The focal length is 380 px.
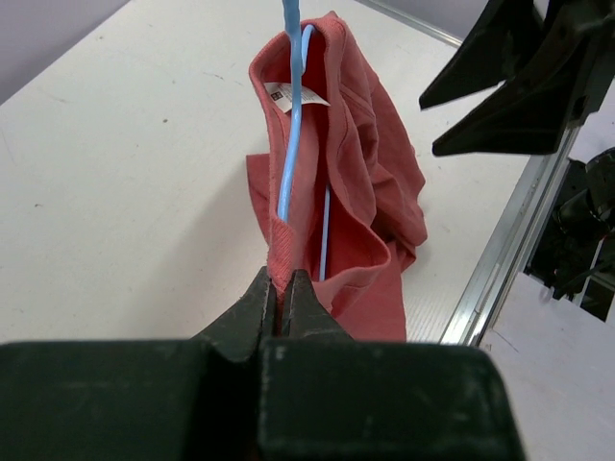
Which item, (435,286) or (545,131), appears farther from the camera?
(435,286)

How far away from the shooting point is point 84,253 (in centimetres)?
47.9

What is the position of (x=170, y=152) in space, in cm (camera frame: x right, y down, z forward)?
(-18.5, -11.7, 53.7)

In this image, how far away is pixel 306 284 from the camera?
0.123 m

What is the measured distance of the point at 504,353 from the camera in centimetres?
45.2

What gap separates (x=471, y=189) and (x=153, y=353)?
1.858 feet

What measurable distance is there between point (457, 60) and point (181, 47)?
1.603 feet

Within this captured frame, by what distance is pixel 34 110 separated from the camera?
55.3 centimetres

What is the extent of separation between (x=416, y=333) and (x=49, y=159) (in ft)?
1.796

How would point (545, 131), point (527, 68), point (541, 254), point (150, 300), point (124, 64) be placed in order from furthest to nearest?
point (124, 64)
point (541, 254)
point (150, 300)
point (545, 131)
point (527, 68)

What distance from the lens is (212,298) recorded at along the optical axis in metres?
0.464

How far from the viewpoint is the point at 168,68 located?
23.29 inches

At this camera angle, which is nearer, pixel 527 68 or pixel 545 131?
pixel 527 68

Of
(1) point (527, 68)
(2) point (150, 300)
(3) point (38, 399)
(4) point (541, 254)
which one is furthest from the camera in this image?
(4) point (541, 254)

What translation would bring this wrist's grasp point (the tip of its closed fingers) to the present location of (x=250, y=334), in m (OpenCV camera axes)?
(-0.006, 0.005, -0.067)

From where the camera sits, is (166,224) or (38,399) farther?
(166,224)

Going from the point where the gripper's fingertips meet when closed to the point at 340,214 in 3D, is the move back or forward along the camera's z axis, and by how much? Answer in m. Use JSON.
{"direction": "forward", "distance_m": 0.112}

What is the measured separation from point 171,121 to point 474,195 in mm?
451

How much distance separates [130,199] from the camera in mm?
508

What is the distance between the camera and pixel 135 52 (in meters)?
0.601

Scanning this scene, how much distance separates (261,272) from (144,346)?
0.103 meters

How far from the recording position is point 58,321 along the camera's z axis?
44.7 cm

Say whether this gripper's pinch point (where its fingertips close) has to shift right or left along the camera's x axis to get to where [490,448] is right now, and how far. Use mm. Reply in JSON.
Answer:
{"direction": "right", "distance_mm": 20}

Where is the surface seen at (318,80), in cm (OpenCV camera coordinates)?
(1.0, -8.8, 21.4)

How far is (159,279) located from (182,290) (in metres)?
0.032

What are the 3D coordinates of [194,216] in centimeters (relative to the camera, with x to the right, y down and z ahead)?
(-14.1, -2.3, 50.3)

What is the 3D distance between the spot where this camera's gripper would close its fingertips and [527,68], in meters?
0.191
